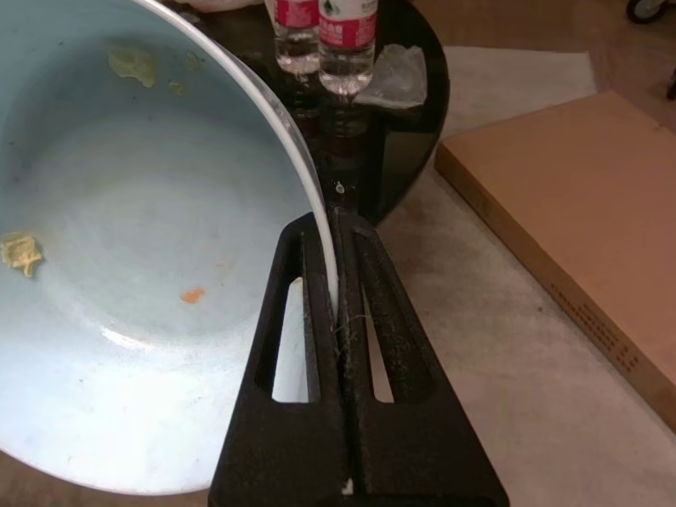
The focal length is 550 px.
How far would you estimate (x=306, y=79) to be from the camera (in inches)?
27.88

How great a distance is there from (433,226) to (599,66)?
2.678ft

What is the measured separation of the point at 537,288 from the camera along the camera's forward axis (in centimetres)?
102.1

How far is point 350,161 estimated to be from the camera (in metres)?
0.60

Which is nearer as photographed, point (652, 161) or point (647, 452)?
point (647, 452)

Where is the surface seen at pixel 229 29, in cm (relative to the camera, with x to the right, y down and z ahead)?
(-16.4, -33.4, 79.8)

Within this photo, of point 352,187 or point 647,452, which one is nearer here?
point 352,187

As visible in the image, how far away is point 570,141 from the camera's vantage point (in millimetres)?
1202

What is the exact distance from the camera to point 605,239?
40.00 inches

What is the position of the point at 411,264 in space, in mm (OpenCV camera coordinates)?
(136, 20, 1066)

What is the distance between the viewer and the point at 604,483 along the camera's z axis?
0.79 meters

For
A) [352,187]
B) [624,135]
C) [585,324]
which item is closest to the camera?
[352,187]

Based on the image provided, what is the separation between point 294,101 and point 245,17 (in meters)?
0.23

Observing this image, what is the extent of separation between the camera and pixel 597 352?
934mm

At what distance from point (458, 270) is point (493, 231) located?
4.95 inches

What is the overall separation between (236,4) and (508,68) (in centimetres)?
97.1

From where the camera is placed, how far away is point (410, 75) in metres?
0.68

